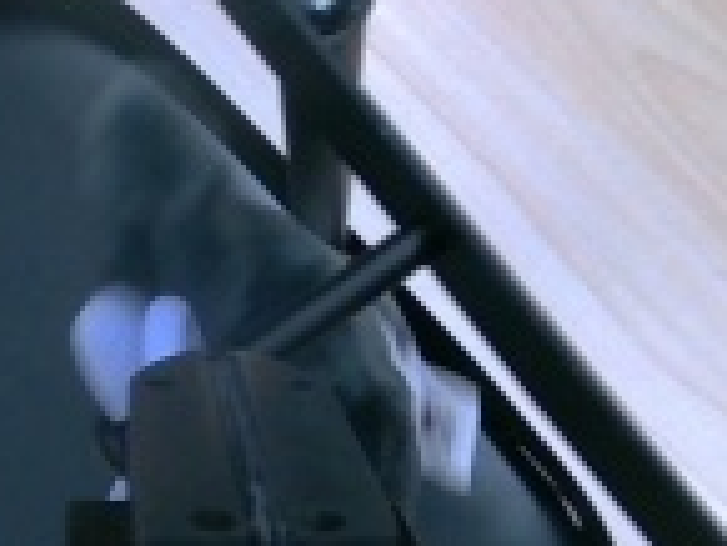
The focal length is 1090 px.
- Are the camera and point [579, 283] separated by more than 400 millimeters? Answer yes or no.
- No
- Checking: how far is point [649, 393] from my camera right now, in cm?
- About 30.3 centimeters
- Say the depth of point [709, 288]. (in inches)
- About 12.2 inches
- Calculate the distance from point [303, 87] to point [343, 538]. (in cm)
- About 5.6 centimeters
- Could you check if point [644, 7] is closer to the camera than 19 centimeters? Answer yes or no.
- No
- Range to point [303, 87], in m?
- About 0.119 meters
